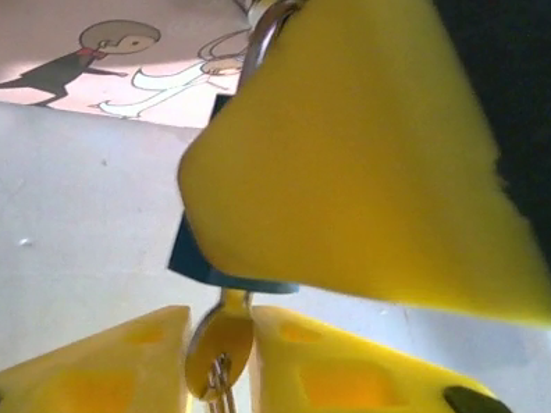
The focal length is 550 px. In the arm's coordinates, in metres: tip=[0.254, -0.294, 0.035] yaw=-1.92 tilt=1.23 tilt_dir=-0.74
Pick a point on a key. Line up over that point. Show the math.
Key: pixel (220, 353)
Spot straight below the gripper: (219, 333)
Error right in the image ≈ -0.004 m
Error up in the image ≈ -0.005 m
Image right, in the arm's axes = (cos(yaw), sin(yaw)) = (cos(-1.92), sin(-1.92)) = (-0.342, -0.940)
Image up, in the arm's axes = (-sin(yaw), cos(yaw)) = (0.940, -0.342)
Move = error right · image right + error up · image up = -0.004 · (-0.342, -0.940) + (-0.005) · (0.940, -0.342) = (-0.003, 0.005) m
Target = tip + move = (0.254, -0.294) + (-0.003, 0.005) = (0.251, -0.289) m
Length of the move = √((-0.003)² + 0.005²) = 0.006 m
Lined up already (within 0.02 m)? 0.006 < 0.02, so yes
